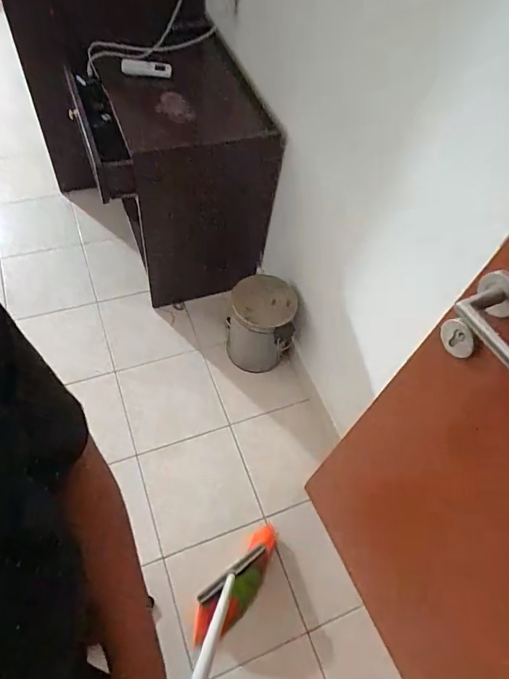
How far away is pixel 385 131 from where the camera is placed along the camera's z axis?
1.973ft

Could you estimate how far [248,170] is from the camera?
3.430 ft

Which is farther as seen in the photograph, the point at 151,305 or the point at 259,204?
the point at 151,305

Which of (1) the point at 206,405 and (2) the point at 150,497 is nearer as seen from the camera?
(2) the point at 150,497

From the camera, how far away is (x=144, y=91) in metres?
1.191

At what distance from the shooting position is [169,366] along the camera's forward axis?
150.8 centimetres

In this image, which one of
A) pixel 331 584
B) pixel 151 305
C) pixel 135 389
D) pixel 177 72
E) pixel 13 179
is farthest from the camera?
pixel 13 179

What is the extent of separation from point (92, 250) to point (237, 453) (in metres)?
0.986

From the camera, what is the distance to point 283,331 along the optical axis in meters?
1.263

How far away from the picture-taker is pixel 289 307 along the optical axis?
1239 millimetres

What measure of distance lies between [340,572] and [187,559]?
41.8cm

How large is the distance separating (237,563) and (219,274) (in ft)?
2.803

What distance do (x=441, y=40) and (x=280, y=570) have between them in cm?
123.3

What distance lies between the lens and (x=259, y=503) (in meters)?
1.313

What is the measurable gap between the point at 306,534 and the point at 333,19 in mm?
1212

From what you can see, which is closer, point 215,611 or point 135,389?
point 215,611

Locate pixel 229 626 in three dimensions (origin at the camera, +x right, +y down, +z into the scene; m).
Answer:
(-0.063, 0.727, 1.139)

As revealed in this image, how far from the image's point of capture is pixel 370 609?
1.191 m

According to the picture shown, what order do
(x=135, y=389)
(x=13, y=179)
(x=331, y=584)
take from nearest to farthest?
1. (x=331, y=584)
2. (x=135, y=389)
3. (x=13, y=179)

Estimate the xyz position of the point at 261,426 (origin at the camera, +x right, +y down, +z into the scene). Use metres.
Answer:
(0.023, 0.280, 1.450)

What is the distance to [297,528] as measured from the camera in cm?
127.1

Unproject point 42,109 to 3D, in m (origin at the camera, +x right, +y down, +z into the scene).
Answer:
(-0.790, -0.858, 1.674)

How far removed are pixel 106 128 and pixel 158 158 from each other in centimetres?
24.5
